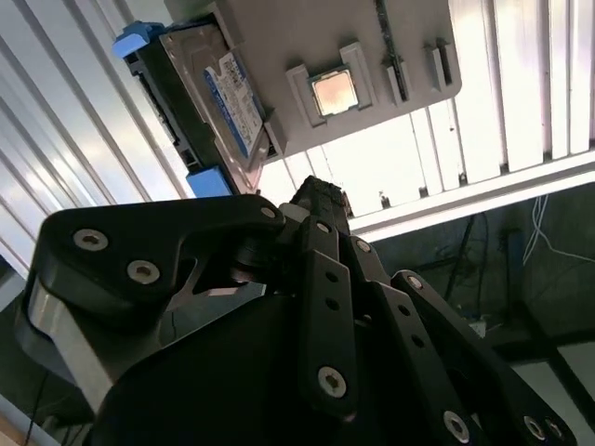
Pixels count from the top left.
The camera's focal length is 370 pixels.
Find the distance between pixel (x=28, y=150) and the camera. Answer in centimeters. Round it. 37 cm.
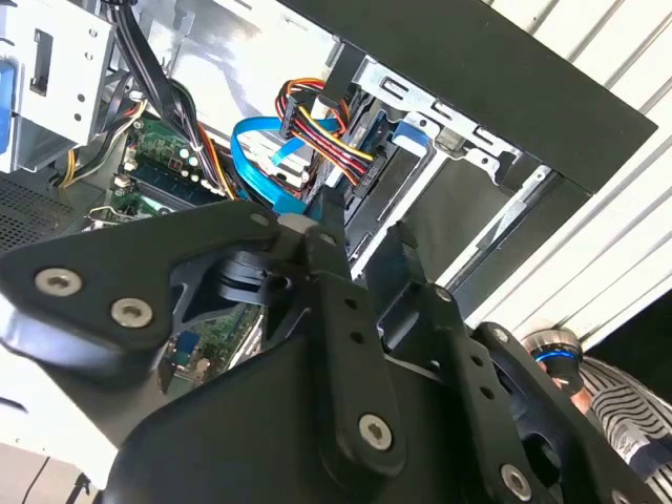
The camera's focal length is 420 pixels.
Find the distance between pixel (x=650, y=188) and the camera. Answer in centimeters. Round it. 37 cm.
